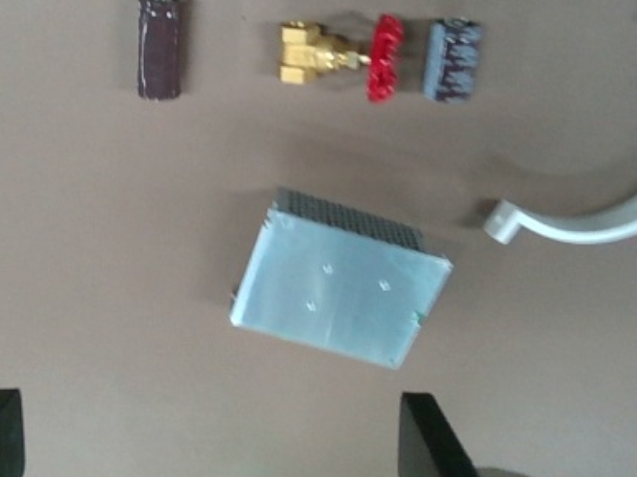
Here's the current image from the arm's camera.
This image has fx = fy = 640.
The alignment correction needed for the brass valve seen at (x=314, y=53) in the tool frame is 48 millimetres to the right and 122 millimetres up.
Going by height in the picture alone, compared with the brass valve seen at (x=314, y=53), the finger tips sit lower.
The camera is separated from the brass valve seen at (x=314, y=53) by 387 millimetres.
